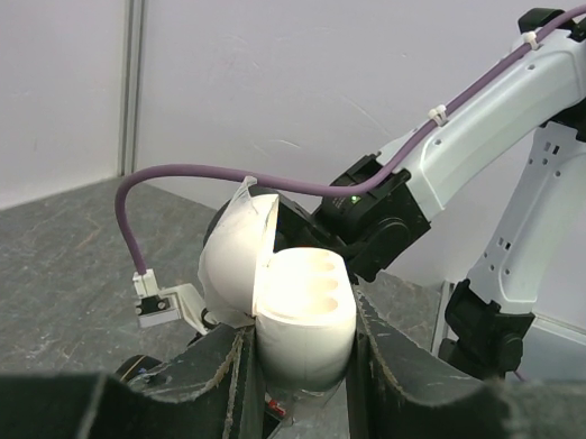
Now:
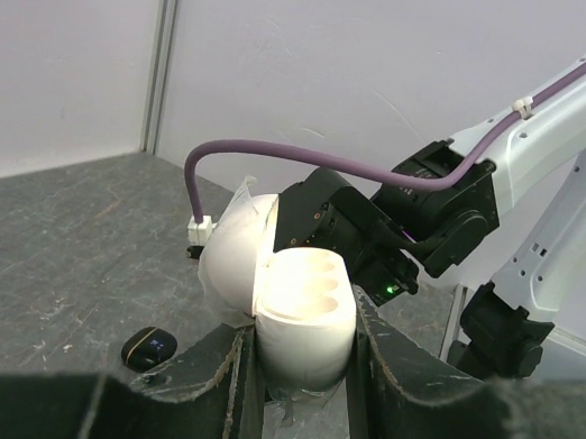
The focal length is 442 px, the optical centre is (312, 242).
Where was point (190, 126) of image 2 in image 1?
[166, 147]
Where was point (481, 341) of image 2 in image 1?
[462, 337]
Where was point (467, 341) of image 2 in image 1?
[455, 338]
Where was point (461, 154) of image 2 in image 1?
moved
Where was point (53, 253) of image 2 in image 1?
[35, 288]
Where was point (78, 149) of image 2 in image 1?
[54, 180]
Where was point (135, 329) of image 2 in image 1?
[123, 358]
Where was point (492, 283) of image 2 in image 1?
[468, 279]
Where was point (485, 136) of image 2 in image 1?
moved
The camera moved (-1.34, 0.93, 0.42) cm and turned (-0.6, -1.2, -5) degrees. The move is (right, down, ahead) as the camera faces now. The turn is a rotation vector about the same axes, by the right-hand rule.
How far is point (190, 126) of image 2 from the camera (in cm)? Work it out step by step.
Same point in image 1: (166, 147)
Lens distortion: small
Corrected for the turn = (166, 147) rotated by (0.6, 1.2, 5) degrees = (185, 131)
Disparity in x = 185 - 190 = -5 px, too small to triangulate
Estimated depth ≈ 94.1 cm
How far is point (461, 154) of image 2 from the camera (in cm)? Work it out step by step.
Same point in image 1: it moved, so can't triangulate
Estimated depth ≈ 32.7 cm
